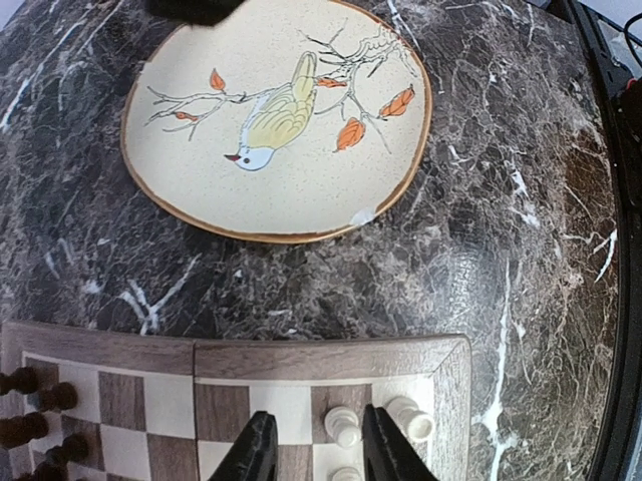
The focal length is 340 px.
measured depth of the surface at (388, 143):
20.1 cm
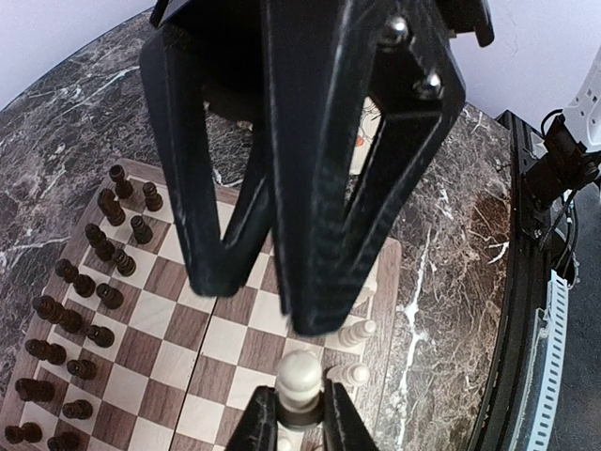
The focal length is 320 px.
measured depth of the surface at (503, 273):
32.6 cm
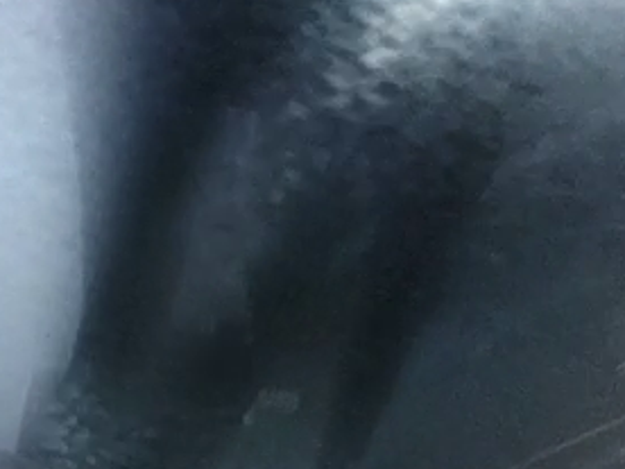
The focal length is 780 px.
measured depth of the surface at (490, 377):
6.6 cm
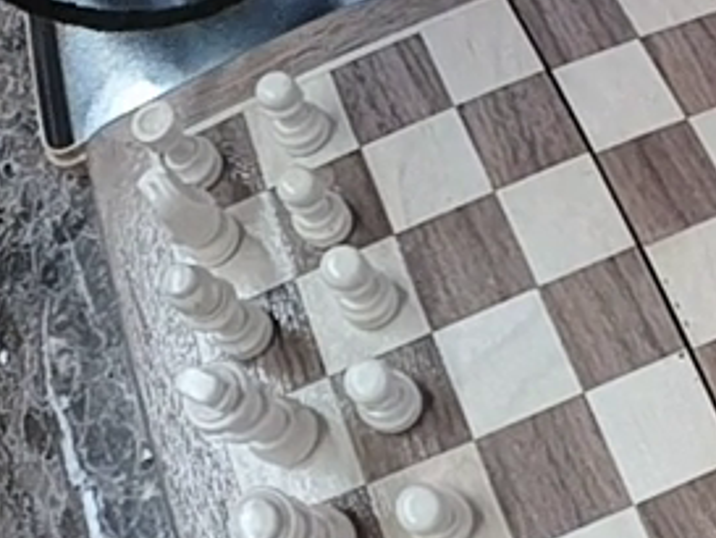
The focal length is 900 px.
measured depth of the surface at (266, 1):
32.3 cm
